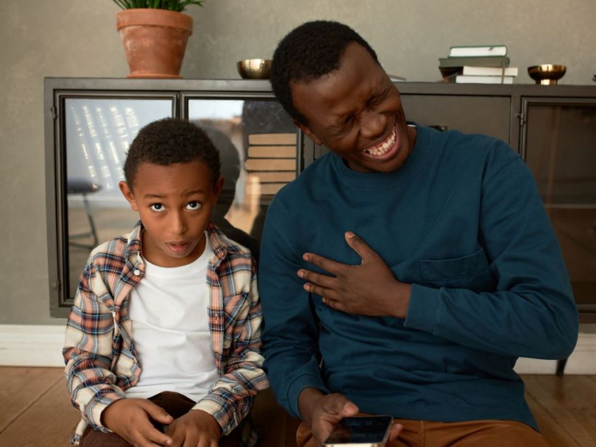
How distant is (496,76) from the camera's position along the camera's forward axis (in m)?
1.94

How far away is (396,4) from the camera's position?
2.28m

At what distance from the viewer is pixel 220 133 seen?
194 centimetres

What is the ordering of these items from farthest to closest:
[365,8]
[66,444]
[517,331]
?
[365,8] → [66,444] → [517,331]

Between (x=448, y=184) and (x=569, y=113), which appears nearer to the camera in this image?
(x=448, y=184)

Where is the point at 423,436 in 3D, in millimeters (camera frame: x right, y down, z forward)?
(217, 369, 1119)

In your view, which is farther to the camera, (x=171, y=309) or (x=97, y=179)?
(x=97, y=179)

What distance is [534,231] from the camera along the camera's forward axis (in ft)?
3.65

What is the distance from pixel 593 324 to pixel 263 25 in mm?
1634

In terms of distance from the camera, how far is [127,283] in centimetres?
142

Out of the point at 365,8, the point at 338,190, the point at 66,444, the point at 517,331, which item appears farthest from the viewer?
the point at 365,8

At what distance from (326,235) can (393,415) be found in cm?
35

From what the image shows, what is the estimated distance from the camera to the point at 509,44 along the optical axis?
2.28m

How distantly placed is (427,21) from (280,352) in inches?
57.3

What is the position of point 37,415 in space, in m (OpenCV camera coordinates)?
(-0.77, 0.57, 1.94)

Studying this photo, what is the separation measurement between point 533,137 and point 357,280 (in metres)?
1.05

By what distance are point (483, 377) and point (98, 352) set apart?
2.65ft

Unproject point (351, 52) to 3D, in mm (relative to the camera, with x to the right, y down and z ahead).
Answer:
(94, -298, 1133)

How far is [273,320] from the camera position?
4.42 feet

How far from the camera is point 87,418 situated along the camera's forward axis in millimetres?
1347

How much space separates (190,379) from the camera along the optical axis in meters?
1.45

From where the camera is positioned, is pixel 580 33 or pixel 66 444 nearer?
pixel 66 444

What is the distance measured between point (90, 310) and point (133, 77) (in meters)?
0.82
